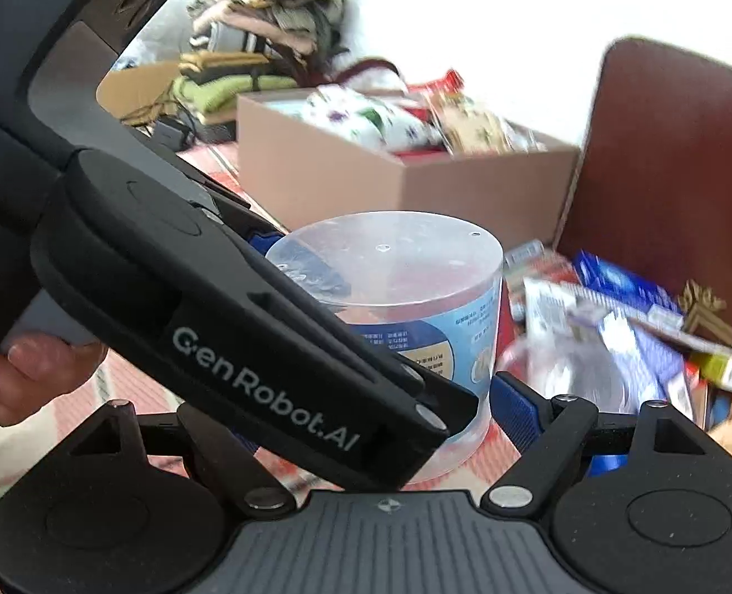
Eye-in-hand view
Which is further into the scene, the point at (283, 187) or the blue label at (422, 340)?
The point at (283, 187)
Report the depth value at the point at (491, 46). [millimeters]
430 mm
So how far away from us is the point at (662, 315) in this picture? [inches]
11.6 in
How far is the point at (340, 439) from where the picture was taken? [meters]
0.064 m
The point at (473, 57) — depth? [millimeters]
459 mm
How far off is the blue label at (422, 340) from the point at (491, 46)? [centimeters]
47.4 cm
